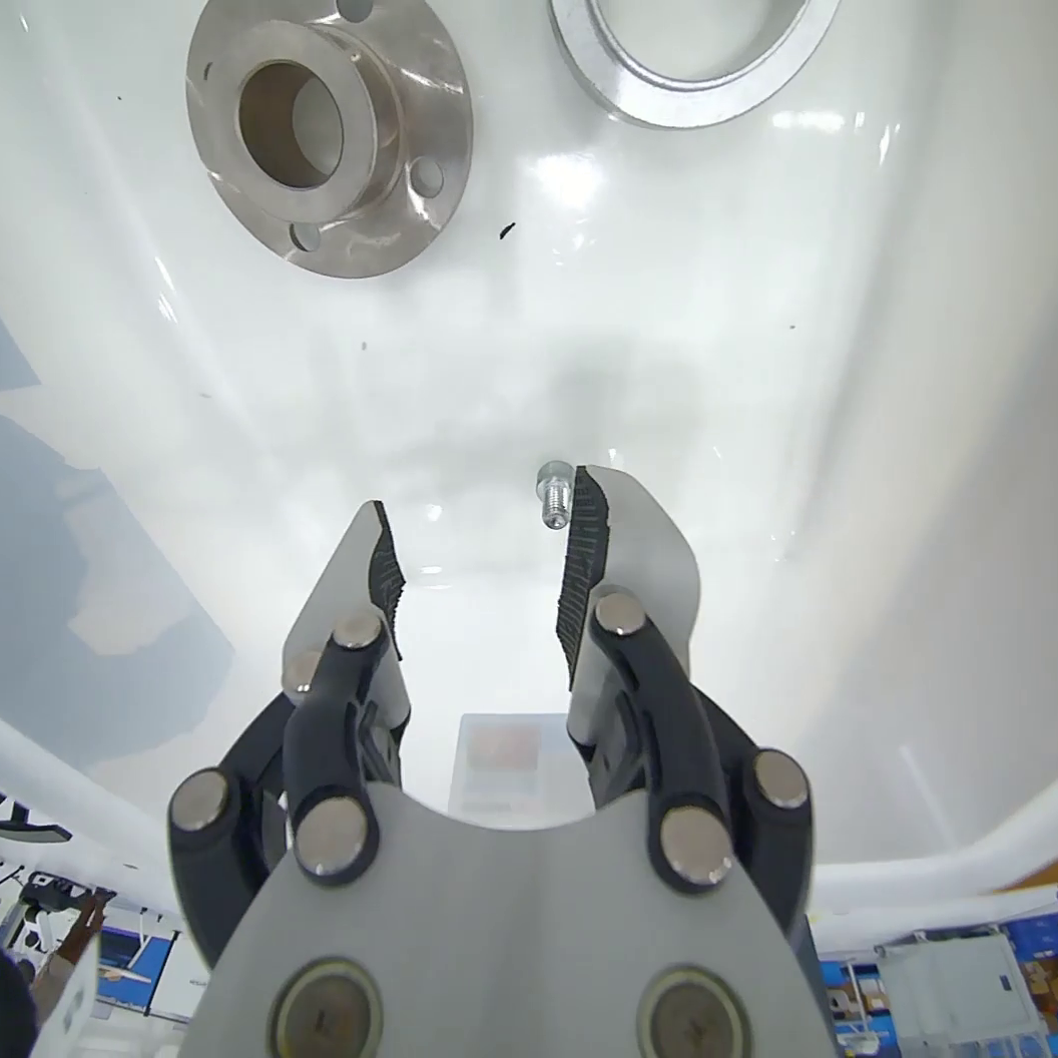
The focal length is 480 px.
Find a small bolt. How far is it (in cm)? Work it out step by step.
Location: (553, 491)
Opposite edges: (550, 529), (557, 460)
Size in pixels = √((557 − 550)² + (529 − 460)²) = 69 px
Real size ≈ 2.1 cm
Distance from the camera = focal length × real size ÷ size in pixels = 480 × 2.1 ÷ 69 = 14.6 cm
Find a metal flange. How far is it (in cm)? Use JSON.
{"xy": [328, 133], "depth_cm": 9.1}
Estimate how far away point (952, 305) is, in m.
0.11
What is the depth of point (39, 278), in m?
0.12
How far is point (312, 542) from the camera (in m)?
0.18
